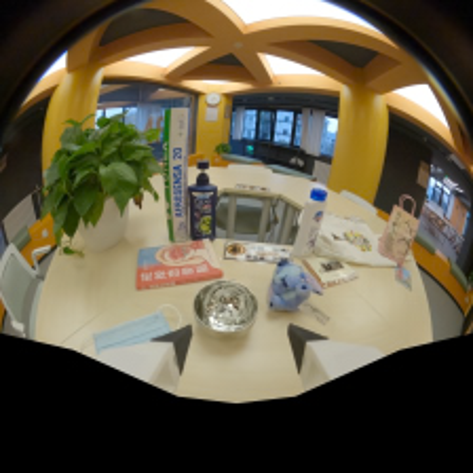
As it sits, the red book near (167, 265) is 1.5 cm tall.
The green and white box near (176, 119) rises 37.1 cm from the work surface.
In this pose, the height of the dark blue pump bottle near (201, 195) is 18.3 cm.
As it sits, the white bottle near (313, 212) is 19.5 cm tall.
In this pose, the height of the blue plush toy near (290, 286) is 8.0 cm.
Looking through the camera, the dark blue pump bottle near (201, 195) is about 47.4 cm away.
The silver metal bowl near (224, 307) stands 6.2 cm high.
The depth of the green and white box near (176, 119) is 36.4 cm.
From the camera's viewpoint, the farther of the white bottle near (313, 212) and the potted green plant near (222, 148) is the potted green plant.
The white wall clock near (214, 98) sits 369.7 cm from the camera.
